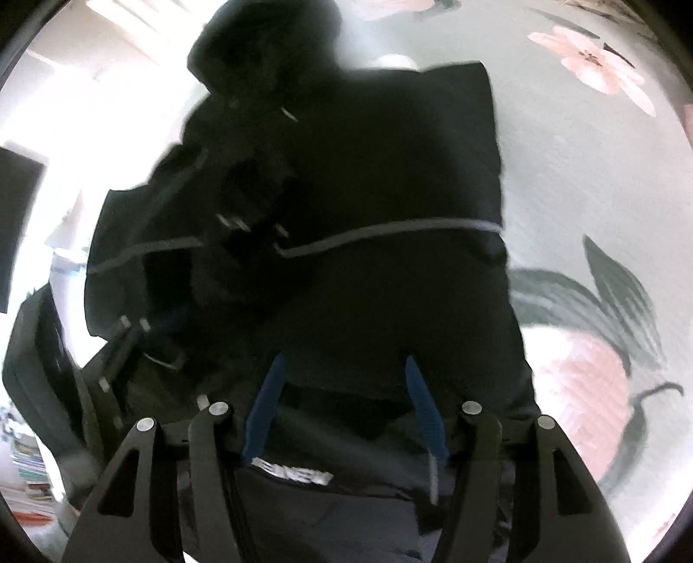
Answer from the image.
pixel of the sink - no sink visible
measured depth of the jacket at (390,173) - 0.142 metres
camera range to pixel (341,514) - 0.140 metres
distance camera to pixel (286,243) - 0.155 metres
